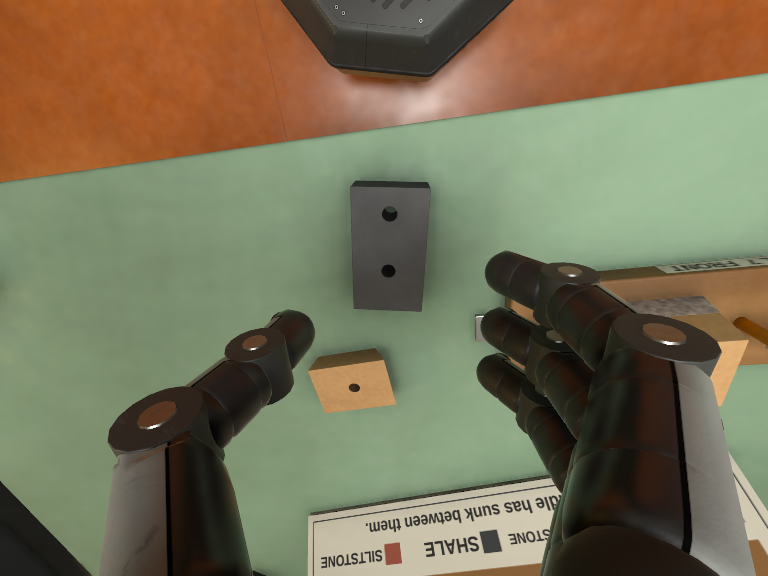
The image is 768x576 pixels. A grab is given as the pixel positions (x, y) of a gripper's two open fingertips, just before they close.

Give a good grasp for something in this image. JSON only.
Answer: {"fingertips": [[310, 388], [402, 363]]}

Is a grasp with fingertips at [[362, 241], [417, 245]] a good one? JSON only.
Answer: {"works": false, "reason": "too_narrow"}

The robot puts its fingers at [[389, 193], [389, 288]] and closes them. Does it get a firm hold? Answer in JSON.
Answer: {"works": false, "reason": "too_narrow"}

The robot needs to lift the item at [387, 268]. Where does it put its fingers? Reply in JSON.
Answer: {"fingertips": [[340, 242], [439, 245]]}

